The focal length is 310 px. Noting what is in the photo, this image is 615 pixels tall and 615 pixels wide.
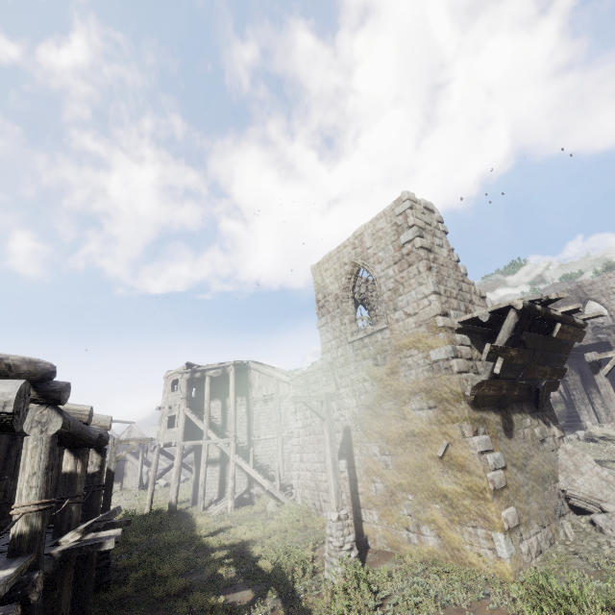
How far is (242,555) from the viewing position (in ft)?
39.7

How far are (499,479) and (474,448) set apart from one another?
97 cm

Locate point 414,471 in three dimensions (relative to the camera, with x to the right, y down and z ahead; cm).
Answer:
(324, 495, 930)

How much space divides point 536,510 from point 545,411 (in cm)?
389

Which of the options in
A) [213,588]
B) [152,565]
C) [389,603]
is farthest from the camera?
[152,565]

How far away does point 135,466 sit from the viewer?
32094 mm

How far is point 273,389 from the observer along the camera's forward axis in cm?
2427

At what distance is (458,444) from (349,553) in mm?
4541

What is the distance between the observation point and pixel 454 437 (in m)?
8.46

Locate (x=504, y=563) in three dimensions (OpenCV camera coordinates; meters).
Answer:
(4.54, 5.92, 7.11)

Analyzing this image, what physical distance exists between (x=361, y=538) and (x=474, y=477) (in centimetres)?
512

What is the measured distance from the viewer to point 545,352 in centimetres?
986

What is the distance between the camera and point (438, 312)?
30.6ft

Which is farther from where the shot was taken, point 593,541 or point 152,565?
point 152,565

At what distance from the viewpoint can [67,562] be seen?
6062 millimetres

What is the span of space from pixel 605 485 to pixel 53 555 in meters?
14.3

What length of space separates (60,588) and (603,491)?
14.3m

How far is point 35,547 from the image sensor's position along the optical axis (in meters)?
4.47

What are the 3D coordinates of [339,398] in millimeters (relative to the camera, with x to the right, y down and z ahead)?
(1309, 3694, 12508)

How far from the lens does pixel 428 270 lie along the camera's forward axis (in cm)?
997

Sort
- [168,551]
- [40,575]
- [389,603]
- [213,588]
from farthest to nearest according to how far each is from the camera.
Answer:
[168,551] → [213,588] → [389,603] → [40,575]

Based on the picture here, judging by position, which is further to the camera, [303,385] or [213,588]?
[303,385]
